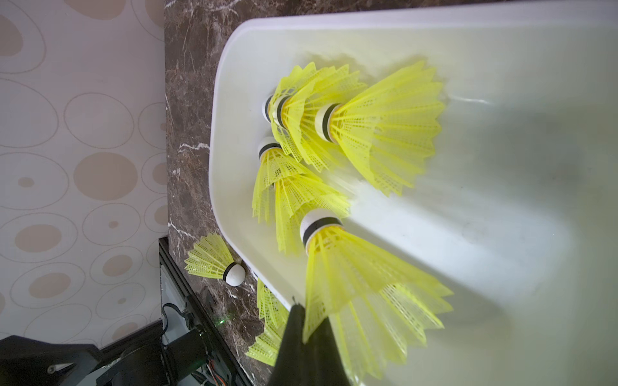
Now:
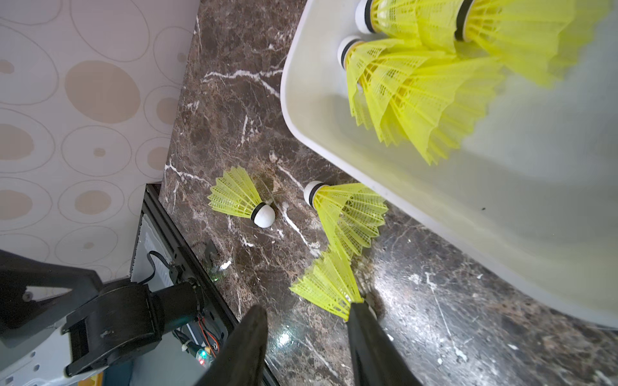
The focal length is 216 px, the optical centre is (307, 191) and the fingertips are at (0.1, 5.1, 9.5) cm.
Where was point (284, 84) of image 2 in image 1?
[211, 185]
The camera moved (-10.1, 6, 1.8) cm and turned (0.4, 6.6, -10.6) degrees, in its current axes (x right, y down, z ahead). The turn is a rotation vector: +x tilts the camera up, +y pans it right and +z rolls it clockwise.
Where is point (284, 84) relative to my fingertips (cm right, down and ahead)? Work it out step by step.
Same point in image 1: (211, 185)
Lens distortion: small
With the camera's turn undone = (211, 185) rotated by (-0.4, -6.6, 10.6) degrees = (182, 165)
Parallax in x = 182 - 284 = -102 px
Pixels from centre = 182 - 307 = -125 px
Depth = (focal length × move right - pixels from centre × move ahead) / parallax = (216 × (-10.1) - (-125) × 1.8) / (-102) = (-2181.6 - (-225)) / (-102) = -1956.6 / (-102) = 19.2 cm
Right of the camera ≈ -2.1 cm
Down from the camera ≈ -8.9 cm
Offset = (right, down, depth) - fingertips = (-2.1, -8.9, 19.2) - (0.1, 5.1, 9.5) = (-2.2, -14.0, 9.7) cm
Is that point where the fingertips would close? no
